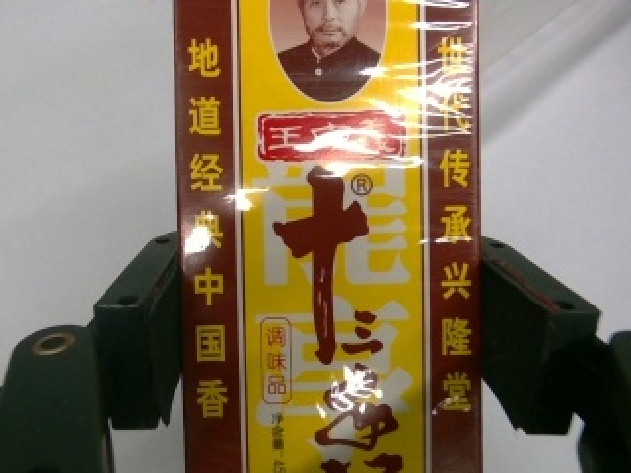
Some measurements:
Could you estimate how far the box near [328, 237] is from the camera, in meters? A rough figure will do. 0.08 m
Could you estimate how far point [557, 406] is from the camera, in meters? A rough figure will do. 0.07 m
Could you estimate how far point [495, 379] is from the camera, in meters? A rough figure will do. 0.08 m
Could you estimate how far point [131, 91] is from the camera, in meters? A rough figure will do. 0.21 m
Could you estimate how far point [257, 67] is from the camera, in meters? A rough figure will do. 0.08 m
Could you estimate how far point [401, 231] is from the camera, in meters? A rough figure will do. 0.09 m
